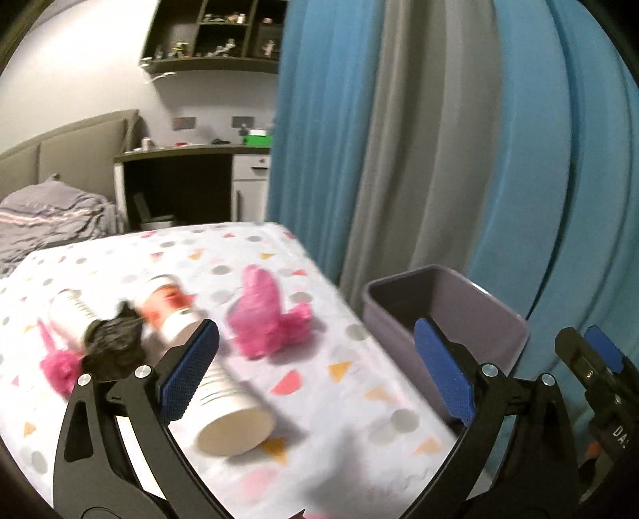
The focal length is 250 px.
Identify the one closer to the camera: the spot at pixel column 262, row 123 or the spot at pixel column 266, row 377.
the spot at pixel column 266, row 377
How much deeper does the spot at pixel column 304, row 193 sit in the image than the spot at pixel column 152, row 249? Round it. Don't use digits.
seventeen inches
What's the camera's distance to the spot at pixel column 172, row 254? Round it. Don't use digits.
seventeen inches
